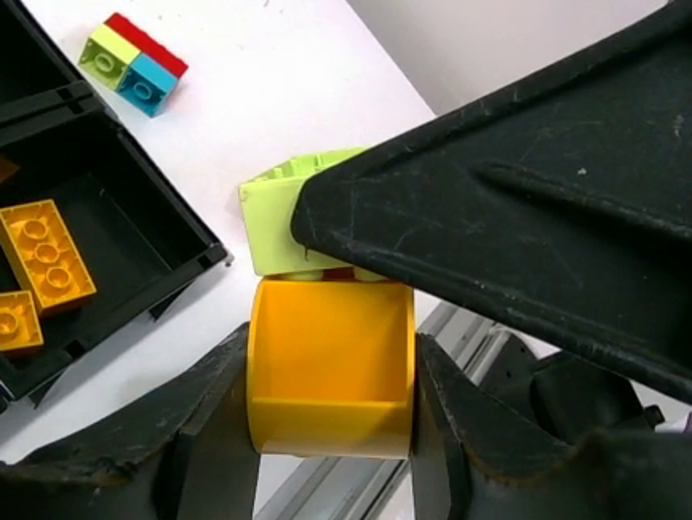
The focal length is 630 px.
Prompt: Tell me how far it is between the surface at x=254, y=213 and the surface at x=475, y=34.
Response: 25.5 in

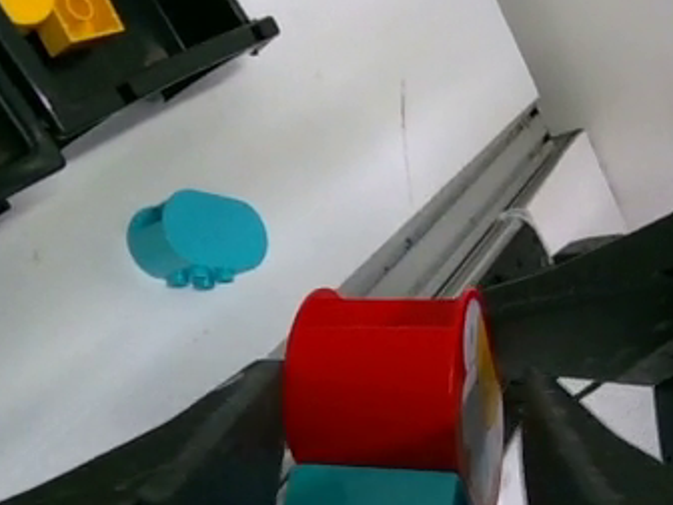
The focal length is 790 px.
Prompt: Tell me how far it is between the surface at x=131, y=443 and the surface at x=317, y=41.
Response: 18.7 in

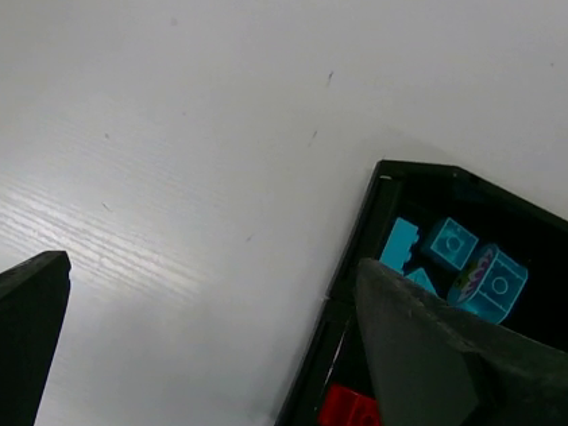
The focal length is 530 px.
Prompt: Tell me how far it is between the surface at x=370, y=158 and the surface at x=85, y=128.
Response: 9.4 in

